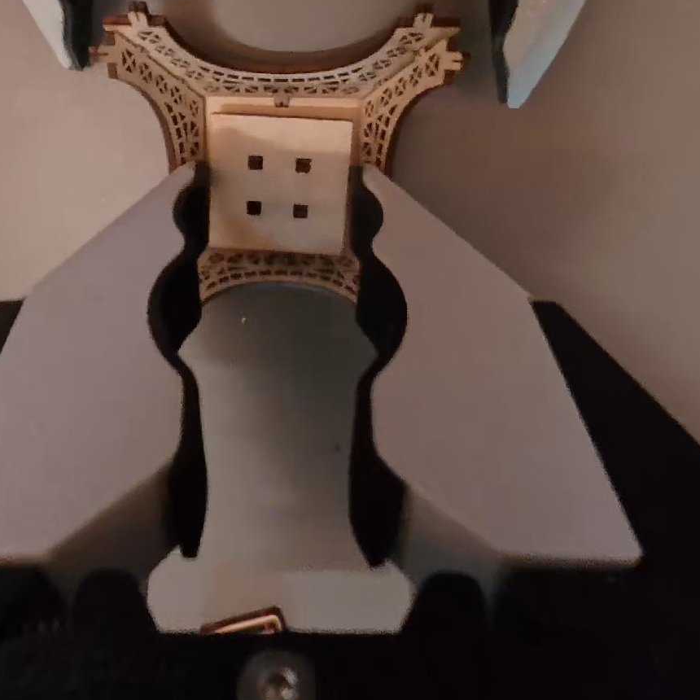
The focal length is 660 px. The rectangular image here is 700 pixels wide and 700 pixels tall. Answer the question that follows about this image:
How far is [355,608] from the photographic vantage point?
0.22 meters

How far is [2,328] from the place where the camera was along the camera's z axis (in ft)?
0.28

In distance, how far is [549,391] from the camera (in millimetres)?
86

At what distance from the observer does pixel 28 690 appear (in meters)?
0.05

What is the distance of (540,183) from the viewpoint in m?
0.17

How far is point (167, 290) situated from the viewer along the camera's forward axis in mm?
96
